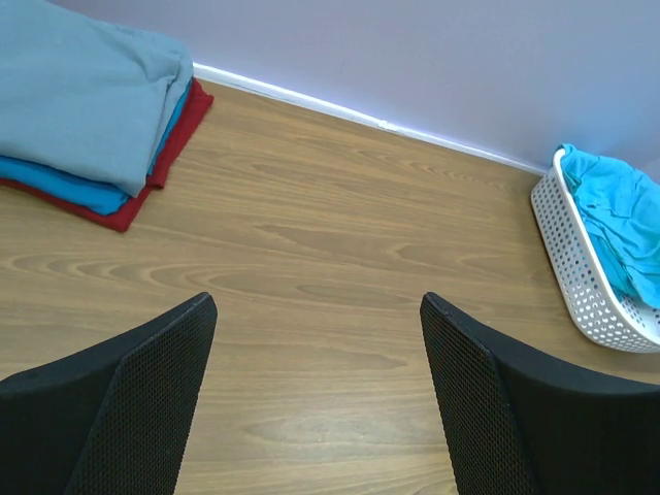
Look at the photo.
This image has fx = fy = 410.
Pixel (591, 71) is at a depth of 25 inches.
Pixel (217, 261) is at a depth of 17 inches.
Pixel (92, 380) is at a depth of 3 inches.
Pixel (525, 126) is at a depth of 28 inches.
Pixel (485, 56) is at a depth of 23 inches.
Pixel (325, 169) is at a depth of 22 inches.
